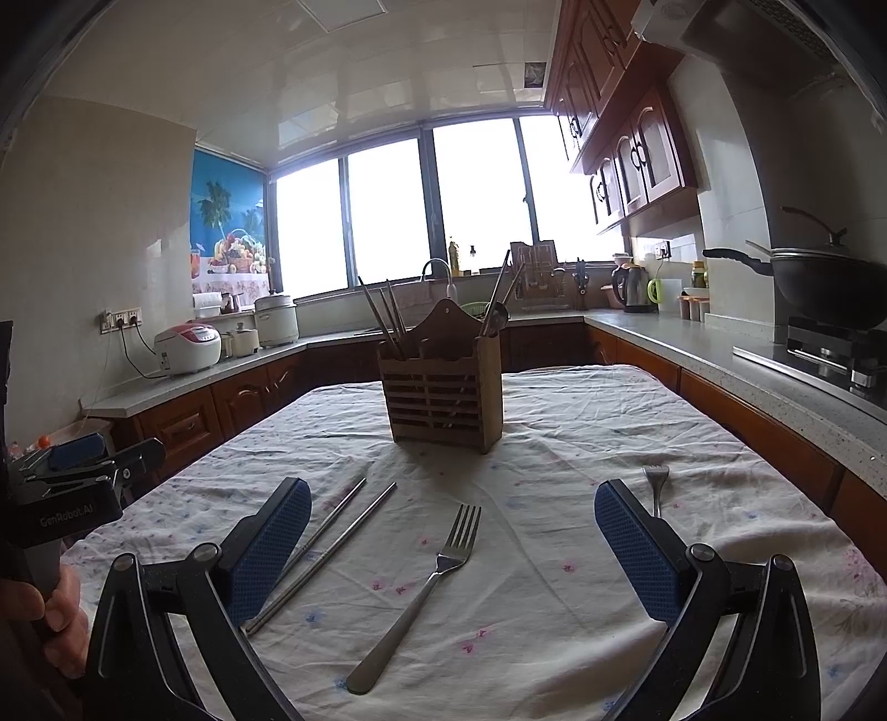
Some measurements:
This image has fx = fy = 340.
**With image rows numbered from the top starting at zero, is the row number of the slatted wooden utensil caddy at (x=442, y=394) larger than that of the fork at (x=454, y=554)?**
No.

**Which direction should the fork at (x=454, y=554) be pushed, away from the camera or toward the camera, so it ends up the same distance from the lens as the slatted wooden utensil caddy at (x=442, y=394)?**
Away from the camera.

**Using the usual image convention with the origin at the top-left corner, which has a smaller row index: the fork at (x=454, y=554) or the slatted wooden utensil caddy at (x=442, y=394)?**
The slatted wooden utensil caddy.

